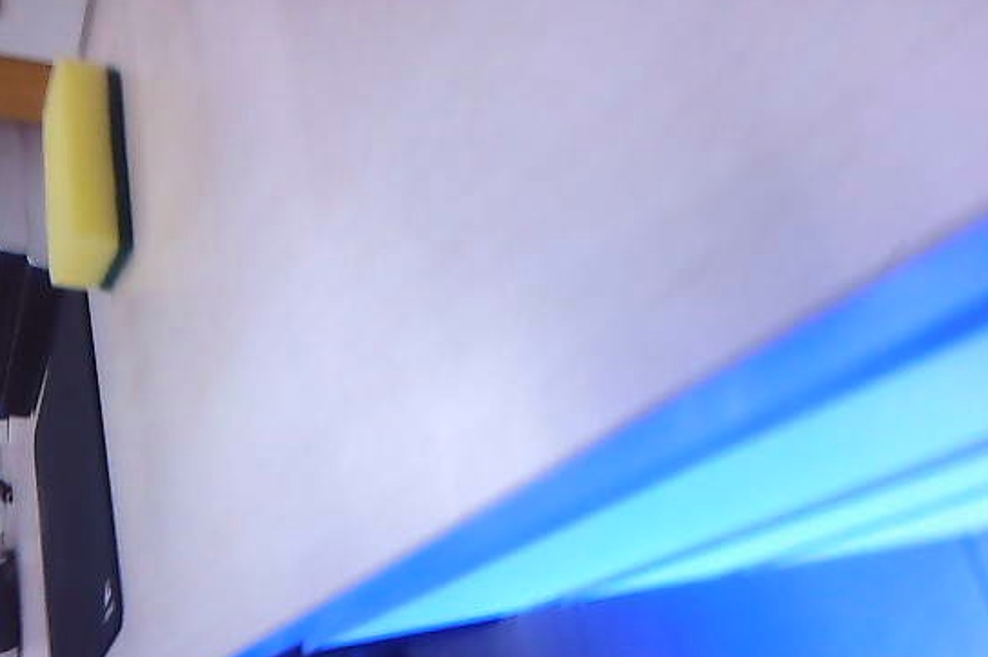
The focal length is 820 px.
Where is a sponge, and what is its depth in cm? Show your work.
Location: (86, 166)
Endpoints: (78, 61), (93, 287)
Apparent span = √((93 - 78)² + (287 - 61)²) = 226 px
Physical span ≈ 11.8 cm
Depth = focal length × physical span / apparent span = 820 × 11.8 / 226 = 42.8 cm
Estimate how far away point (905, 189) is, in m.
0.095
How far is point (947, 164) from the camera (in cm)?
9.1
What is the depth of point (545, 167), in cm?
14.9
